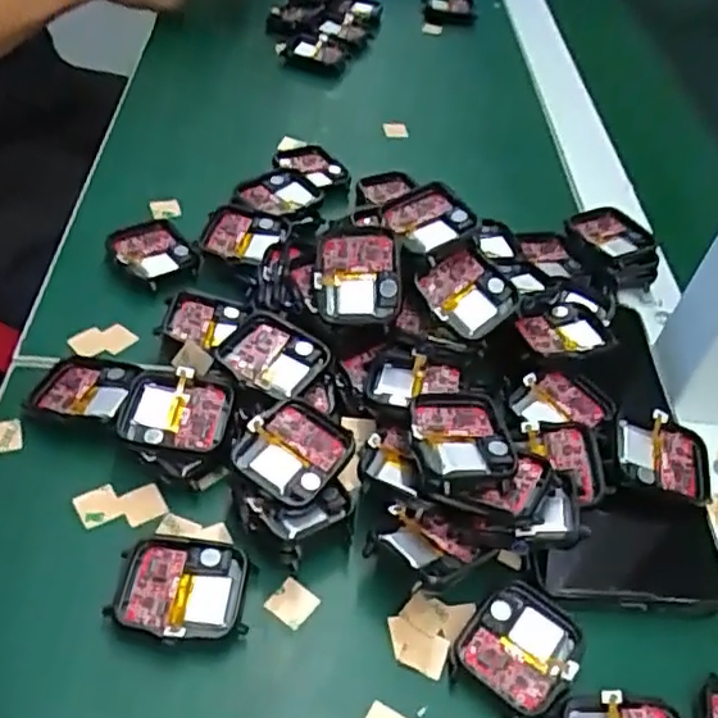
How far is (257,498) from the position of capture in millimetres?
283

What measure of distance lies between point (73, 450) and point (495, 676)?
0.605 ft

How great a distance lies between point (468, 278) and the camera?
0.342 meters

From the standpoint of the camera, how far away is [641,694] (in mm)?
262

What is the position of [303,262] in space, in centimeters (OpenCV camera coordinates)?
(-2.6, -4.4, 35.0)

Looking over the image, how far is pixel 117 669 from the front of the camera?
10.06 inches

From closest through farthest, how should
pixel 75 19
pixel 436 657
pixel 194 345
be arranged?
pixel 436 657, pixel 194 345, pixel 75 19

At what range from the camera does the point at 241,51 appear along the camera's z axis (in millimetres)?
603

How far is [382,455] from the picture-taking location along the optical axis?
307 mm

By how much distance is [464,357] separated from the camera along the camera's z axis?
335 mm

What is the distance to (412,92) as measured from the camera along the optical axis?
2.547 feet

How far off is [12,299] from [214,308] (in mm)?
411

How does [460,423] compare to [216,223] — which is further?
[216,223]

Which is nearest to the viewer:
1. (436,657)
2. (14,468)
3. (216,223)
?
(436,657)

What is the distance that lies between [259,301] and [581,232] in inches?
7.10

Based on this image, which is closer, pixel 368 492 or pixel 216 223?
pixel 368 492

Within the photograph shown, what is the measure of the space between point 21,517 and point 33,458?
0.091 feet

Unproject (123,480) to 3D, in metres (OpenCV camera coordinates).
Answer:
(-0.094, 0.048, 0.303)

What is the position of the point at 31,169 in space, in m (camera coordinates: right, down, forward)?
(-0.261, -0.151, 0.608)

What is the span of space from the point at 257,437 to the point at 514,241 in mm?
196

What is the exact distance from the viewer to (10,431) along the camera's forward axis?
317 mm

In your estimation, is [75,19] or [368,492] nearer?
[368,492]

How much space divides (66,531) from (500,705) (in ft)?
0.558
